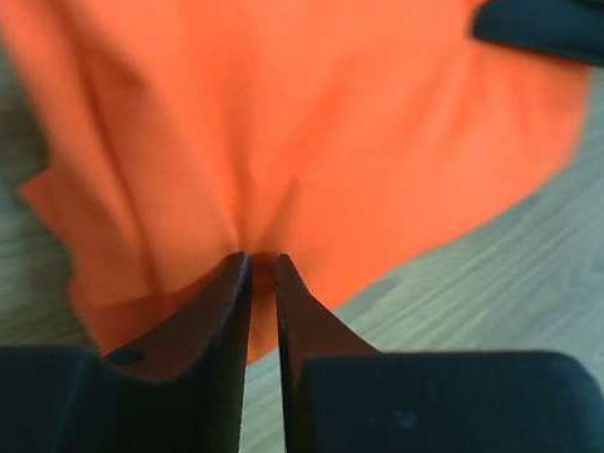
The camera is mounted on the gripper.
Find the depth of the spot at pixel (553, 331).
32.2cm
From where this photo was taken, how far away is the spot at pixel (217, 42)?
14.7cm
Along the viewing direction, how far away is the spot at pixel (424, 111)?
19.9cm
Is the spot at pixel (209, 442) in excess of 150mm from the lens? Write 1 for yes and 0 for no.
0
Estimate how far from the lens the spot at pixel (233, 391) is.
10.6cm
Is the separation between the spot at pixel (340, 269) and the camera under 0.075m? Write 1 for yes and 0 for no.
0
